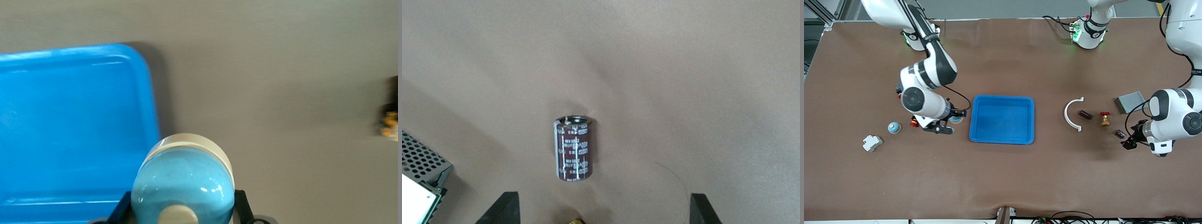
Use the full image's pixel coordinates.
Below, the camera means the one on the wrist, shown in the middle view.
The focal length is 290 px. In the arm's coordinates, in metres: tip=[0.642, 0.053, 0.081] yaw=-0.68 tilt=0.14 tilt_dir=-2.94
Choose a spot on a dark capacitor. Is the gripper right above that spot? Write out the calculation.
Dark capacitor: pixel (573, 148)
Where the gripper would land: (619, 152)
Error right in the image: about -0.032 m
Error up in the image: about 0.014 m
Image right, in the arm's axes = (cos(yaw), sin(yaw)) = (cos(-0.68), sin(-0.68)) = (0.778, -0.629)
Image up, in the arm's axes = (-sin(yaw), cos(yaw)) = (0.629, 0.778)
Move = error right * image right + error up * image up = -0.032 * (0.778, -0.629) + 0.014 * (0.629, 0.778) = (-0.016, 0.031) m
Goal = tip + move = (0.642, 0.053) + (-0.016, 0.031) = (0.626, 0.084) m
Distance to move = sqrt((-0.016)^2 + 0.031^2) = 0.035 m
Lined up (within 0.02 m)? 0.035 >= 0.02, so no
